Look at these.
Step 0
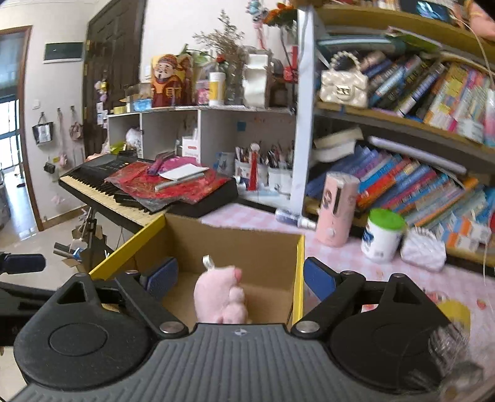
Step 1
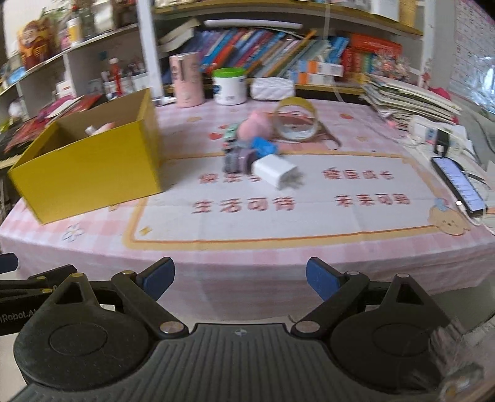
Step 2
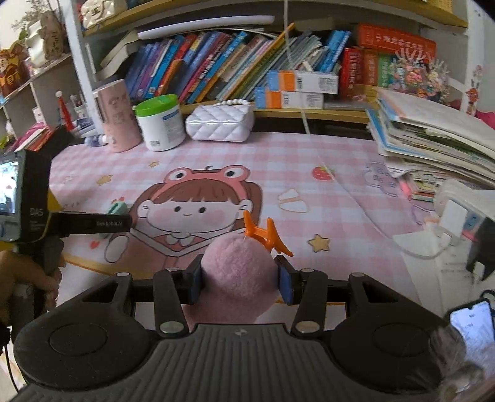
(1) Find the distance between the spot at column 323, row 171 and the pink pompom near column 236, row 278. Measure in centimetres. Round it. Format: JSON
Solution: {"value_cm": 29}
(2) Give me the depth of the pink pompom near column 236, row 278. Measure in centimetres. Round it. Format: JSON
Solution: {"value_cm": 10}
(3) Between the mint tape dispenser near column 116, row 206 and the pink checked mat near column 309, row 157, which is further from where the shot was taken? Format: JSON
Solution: {"value": "pink checked mat"}
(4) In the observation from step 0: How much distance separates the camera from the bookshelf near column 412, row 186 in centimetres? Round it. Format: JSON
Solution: {"value_cm": 50}
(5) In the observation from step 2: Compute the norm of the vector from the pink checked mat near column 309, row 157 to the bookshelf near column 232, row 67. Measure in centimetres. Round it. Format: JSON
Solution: {"value_cm": 29}
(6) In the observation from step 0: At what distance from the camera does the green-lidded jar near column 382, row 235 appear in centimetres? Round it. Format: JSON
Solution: {"value_cm": 42}
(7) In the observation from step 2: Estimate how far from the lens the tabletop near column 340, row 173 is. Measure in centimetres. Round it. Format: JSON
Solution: {"value_cm": 34}
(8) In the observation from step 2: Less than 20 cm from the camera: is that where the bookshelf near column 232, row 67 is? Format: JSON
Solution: {"value": false}
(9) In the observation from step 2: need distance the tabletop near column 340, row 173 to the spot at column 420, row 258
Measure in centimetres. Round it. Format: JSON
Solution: {"value_cm": 18}
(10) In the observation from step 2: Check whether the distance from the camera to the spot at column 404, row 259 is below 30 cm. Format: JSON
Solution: {"value": true}
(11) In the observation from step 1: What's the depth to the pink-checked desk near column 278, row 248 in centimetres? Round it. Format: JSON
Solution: {"value_cm": 25}
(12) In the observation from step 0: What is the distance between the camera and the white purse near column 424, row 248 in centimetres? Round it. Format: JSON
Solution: {"value_cm": 40}
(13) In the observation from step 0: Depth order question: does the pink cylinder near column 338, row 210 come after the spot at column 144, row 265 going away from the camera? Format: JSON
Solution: {"value": true}
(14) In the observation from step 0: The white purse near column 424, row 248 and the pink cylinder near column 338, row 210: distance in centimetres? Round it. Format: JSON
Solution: {"value_cm": 24}
